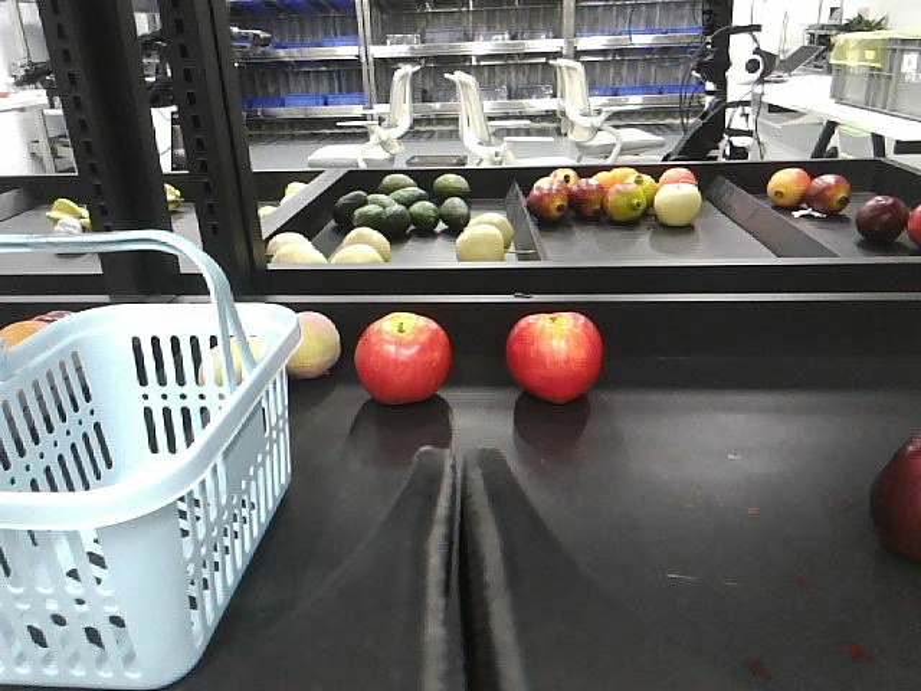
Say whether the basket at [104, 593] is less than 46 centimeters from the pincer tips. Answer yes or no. yes
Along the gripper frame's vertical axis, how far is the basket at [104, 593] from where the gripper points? down: 19.6 centimeters
